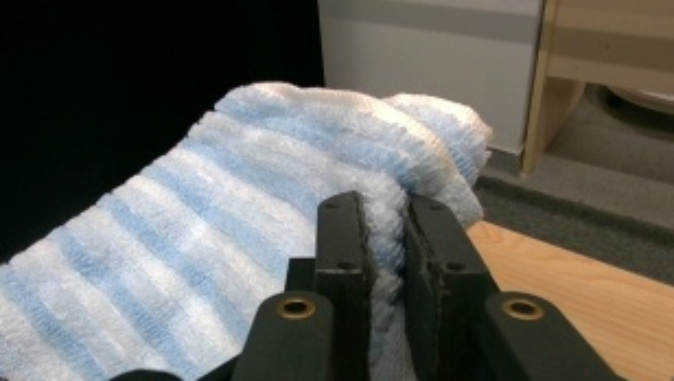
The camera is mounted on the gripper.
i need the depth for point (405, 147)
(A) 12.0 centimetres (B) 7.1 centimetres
A
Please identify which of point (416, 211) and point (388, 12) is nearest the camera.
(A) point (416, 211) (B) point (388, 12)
A
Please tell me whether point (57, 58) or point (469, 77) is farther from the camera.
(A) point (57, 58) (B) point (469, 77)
B
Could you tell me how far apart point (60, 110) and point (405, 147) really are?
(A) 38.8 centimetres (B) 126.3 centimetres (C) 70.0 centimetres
B
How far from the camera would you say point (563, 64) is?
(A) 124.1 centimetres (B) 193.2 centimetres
A
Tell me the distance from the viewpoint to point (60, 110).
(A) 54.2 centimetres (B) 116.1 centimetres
B
